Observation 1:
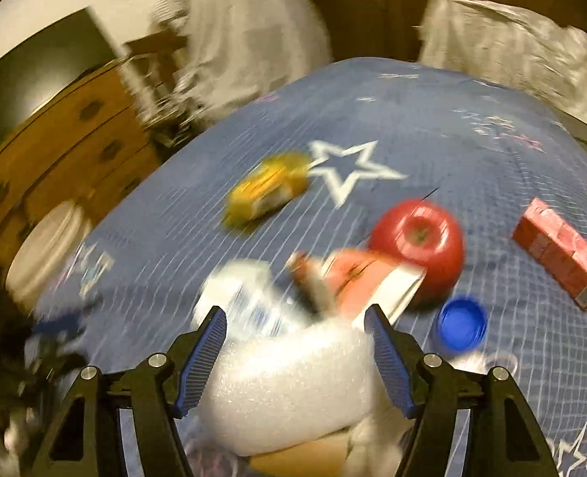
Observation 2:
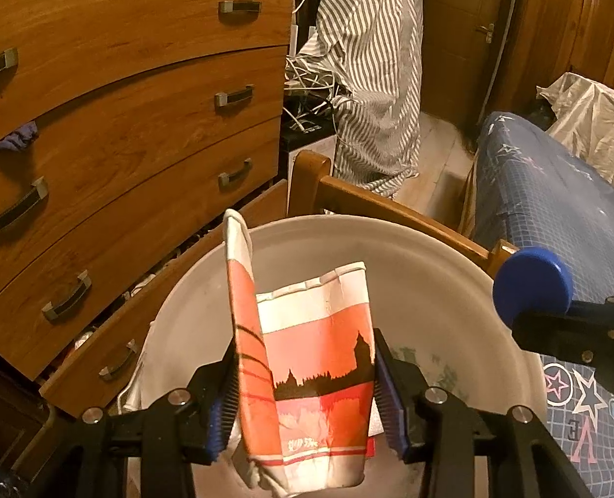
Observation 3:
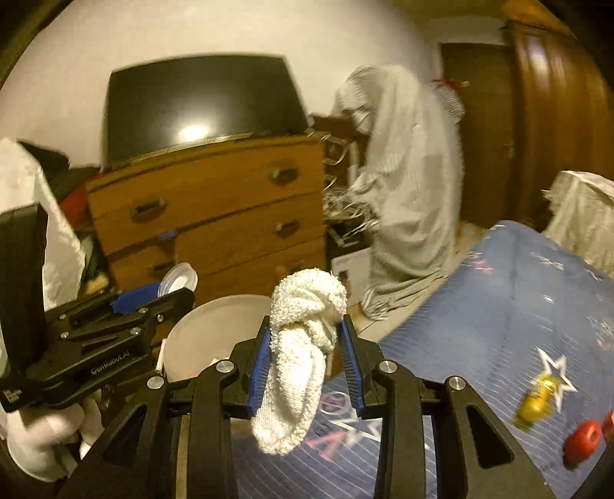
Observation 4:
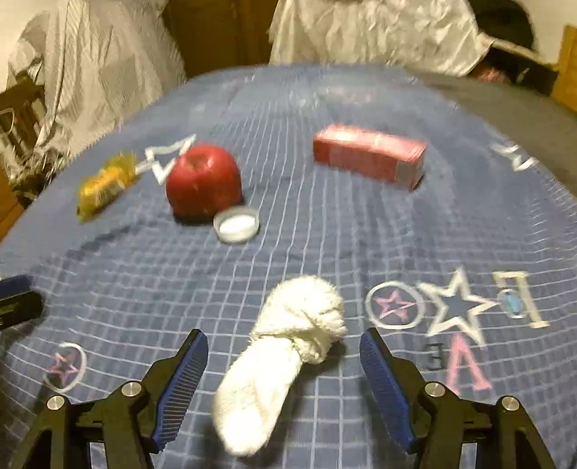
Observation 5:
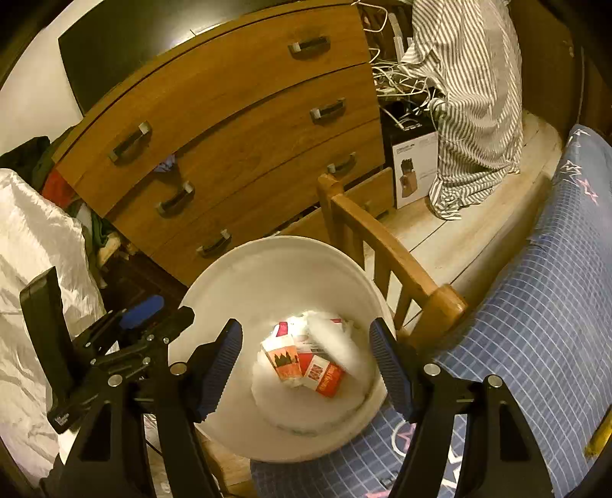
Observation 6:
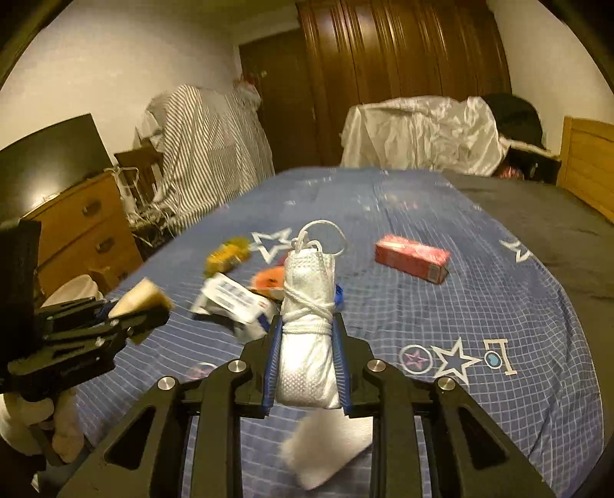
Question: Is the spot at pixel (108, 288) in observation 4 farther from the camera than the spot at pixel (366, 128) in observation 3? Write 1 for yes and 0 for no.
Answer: 0

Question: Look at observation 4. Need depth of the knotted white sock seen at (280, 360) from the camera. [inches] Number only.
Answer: 4.4

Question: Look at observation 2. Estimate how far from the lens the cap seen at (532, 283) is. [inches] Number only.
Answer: 3.7

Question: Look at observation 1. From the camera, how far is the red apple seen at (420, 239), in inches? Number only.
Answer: 6.4

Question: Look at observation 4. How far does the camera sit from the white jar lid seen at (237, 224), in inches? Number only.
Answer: 9.2

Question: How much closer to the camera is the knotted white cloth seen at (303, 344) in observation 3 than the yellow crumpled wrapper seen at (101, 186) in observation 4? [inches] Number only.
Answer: 7.8

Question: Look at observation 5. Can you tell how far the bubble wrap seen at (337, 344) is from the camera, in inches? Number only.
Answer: 12.7

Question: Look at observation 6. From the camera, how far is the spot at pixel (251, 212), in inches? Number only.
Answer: 27.0

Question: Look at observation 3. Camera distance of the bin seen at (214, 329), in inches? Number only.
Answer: 15.8

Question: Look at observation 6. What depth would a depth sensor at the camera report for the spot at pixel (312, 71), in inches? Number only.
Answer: 58.9

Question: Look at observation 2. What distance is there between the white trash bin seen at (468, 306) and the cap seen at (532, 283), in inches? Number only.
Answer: 4.5

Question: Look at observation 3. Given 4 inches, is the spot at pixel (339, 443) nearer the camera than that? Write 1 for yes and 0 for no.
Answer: 0

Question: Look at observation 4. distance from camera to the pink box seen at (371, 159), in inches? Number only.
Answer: 10.5

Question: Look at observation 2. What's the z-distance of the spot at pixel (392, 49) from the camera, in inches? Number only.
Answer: 35.6

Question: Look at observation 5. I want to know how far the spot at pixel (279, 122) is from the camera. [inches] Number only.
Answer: 17.4

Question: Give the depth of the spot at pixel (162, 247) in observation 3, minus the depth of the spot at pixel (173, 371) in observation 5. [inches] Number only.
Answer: 18.9

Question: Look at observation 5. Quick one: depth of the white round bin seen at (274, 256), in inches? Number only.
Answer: 10.7

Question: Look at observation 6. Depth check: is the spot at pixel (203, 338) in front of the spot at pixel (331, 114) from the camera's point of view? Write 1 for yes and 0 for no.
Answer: 1

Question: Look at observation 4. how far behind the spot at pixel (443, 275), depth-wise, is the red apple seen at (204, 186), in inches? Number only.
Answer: 2.2

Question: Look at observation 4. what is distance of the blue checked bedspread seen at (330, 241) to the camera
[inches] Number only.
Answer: 8.4

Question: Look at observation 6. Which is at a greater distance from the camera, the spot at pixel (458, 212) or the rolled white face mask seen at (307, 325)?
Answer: spot at pixel (458, 212)

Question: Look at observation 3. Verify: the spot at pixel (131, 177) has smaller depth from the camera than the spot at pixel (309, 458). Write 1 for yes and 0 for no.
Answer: 0

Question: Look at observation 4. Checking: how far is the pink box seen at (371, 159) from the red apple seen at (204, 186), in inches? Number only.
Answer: 6.3

